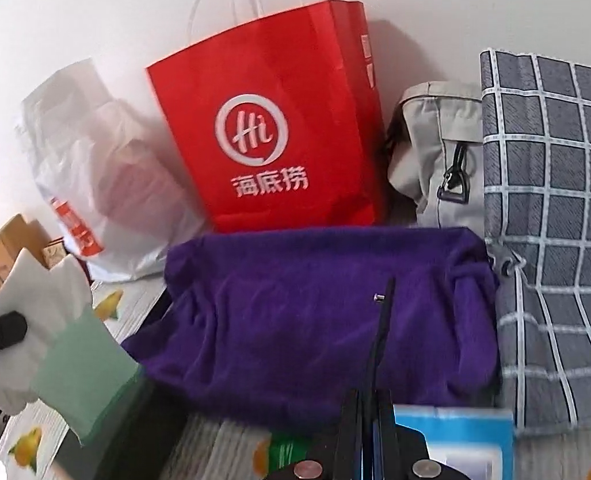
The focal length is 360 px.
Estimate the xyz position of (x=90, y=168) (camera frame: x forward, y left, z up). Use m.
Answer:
(0.380, 0.255, 0.099)

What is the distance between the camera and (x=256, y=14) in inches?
15.99

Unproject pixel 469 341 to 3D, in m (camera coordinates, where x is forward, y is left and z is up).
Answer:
(0.228, -0.126, -0.072)

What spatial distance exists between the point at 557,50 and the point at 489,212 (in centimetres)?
27.4

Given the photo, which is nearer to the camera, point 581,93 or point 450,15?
point 581,93

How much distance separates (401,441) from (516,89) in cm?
28.3

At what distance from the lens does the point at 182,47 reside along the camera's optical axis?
45.8cm

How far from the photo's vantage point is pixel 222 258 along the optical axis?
1.450ft

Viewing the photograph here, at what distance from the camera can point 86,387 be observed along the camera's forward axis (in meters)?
0.175

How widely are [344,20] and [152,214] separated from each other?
0.328m

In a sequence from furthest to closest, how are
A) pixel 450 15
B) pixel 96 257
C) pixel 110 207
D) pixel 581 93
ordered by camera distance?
pixel 96 257 > pixel 110 207 > pixel 450 15 > pixel 581 93

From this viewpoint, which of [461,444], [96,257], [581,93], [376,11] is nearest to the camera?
[461,444]

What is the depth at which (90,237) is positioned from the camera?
43.5cm

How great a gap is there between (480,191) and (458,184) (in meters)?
0.024

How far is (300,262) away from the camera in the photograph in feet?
1.319

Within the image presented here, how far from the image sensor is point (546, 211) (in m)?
0.235

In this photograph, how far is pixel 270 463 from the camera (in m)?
0.225

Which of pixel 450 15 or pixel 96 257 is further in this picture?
pixel 96 257

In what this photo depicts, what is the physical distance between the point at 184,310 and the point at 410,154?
0.998ft

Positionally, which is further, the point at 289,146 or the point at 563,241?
the point at 289,146

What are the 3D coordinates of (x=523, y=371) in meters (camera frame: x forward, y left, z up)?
(0.189, -0.151, -0.084)

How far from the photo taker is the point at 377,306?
1.036 ft

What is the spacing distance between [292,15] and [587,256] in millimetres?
345
